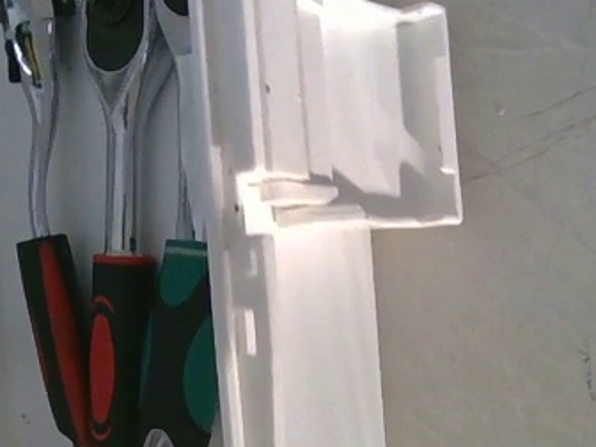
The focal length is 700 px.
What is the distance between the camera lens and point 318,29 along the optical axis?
12.9 centimetres

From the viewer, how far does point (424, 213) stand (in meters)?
0.162

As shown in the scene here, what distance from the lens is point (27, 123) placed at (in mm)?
227

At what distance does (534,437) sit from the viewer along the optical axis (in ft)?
0.508

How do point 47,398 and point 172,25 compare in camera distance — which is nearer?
point 172,25

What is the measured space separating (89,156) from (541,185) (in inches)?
5.07

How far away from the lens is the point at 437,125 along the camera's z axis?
16.2 cm

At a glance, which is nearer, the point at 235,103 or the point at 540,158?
the point at 235,103

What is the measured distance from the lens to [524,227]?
15.7cm

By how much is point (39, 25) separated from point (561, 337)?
0.165 meters

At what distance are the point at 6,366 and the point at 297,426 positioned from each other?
0.151 meters

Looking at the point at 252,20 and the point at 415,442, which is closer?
the point at 252,20

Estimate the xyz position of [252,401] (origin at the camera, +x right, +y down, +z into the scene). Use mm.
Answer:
(-7, 29, 111)

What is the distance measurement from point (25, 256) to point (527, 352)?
0.141m

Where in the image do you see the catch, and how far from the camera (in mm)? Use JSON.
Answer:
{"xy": [378, 109], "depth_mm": 152}

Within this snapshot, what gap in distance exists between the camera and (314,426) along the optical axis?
0.435 feet

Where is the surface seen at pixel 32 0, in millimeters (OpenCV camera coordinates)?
(-77, -64, 203)

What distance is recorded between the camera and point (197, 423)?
0.597 feet
